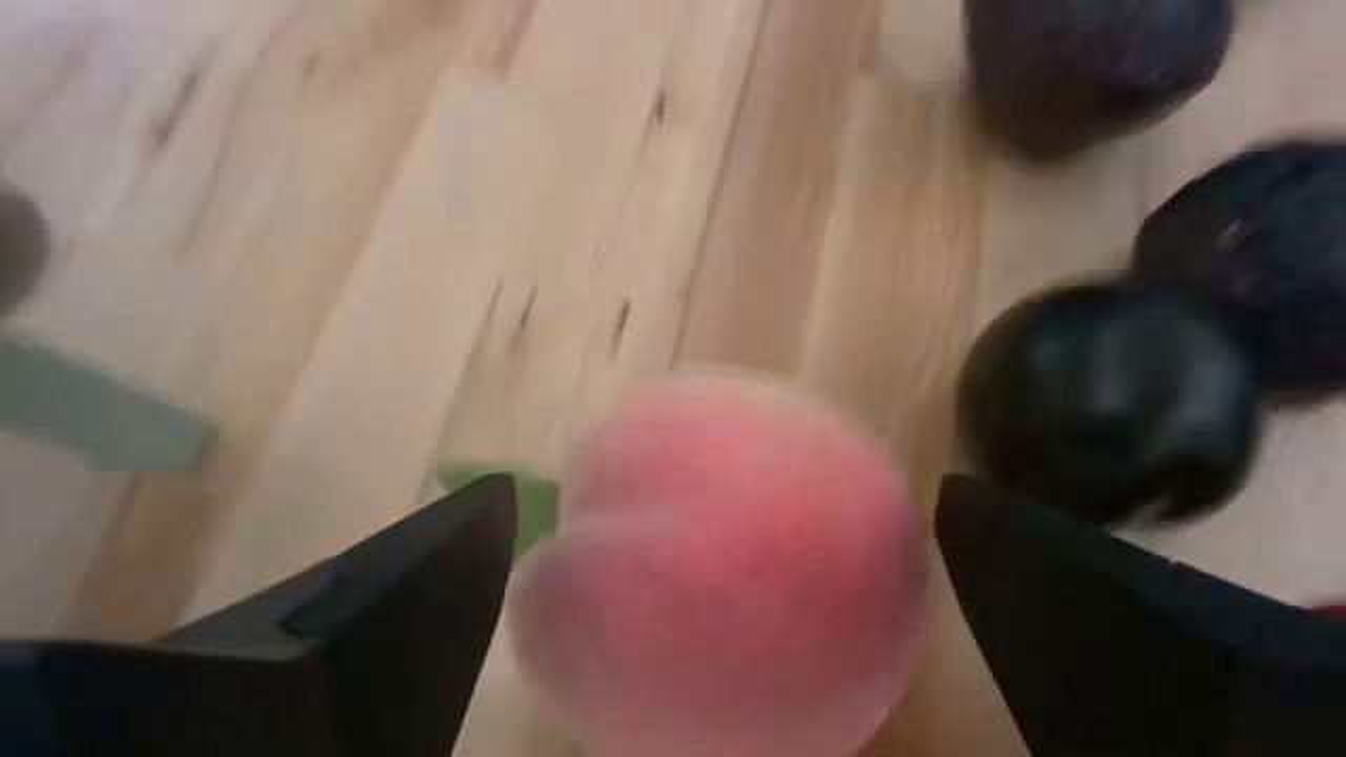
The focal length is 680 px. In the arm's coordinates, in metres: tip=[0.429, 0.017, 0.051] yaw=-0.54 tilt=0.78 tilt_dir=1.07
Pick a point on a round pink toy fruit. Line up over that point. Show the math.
Round pink toy fruit: at (724, 558)
Spot straight below the gripper: (740, 504)
Gap right in the picture ≈ -0.003 m
Gap up in the picture ≈ -0.010 m
Picture right, in the arm's axes = (cos(yaw), sin(yaw)) = (cos(-0.54), sin(-0.54)) = (0.858, -0.514)
Picture up, in the arm's axes = (-sin(yaw), cos(yaw)) = (0.514, 0.858)
Move = gap right × picture right + gap up × picture up = -0.003 × (0.858, -0.514) + (-0.010) × (0.514, 0.858) = (-0.008, -0.007) m
New position = tip + move = (0.429, 0.017) + (-0.008, -0.007) = (0.421, 0.010) m
Length of the move = √((-0.008)² + (-0.007)²) = 0.011 m
Lined up before moving (within 0.02 m)? 0.011 < 0.02, so yes
